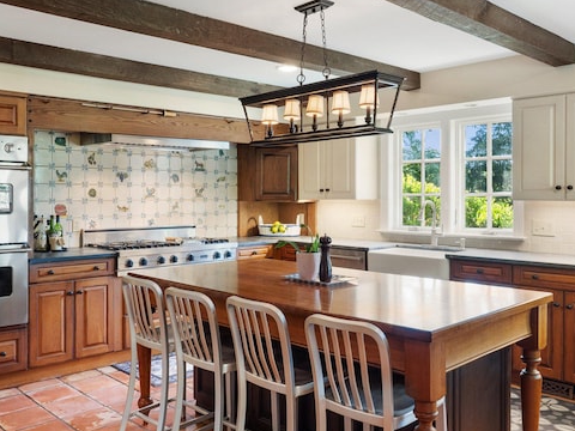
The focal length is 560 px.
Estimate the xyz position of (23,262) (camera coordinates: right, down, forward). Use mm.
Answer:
(-1846, 331, 3864)

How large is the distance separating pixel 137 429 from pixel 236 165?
10.9 feet

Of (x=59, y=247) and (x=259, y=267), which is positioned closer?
(x=259, y=267)

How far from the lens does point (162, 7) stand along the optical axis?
305 centimetres

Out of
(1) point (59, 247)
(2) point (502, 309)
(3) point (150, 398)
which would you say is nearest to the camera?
(2) point (502, 309)

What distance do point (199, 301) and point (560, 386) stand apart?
267 centimetres

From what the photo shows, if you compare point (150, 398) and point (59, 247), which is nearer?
point (150, 398)

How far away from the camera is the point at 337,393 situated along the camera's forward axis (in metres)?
2.12

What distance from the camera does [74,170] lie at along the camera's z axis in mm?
4701

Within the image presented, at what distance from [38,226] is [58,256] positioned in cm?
57

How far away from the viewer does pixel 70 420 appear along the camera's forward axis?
330 centimetres

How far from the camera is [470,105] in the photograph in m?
4.80

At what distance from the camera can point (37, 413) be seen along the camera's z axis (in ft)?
11.2

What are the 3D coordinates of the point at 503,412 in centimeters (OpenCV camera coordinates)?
(103, 94, 273)

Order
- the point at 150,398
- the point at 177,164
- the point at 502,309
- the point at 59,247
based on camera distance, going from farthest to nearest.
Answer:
the point at 177,164
the point at 59,247
the point at 150,398
the point at 502,309

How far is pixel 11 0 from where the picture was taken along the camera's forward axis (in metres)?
2.51

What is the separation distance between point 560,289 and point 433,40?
6.03 feet

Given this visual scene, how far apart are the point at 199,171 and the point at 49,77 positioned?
6.08 feet

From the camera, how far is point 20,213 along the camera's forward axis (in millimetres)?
3870

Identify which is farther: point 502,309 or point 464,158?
point 464,158

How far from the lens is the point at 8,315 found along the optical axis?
150 inches

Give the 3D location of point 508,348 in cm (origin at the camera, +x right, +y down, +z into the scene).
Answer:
(104, 63, 269)

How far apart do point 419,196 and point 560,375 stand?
6.95ft
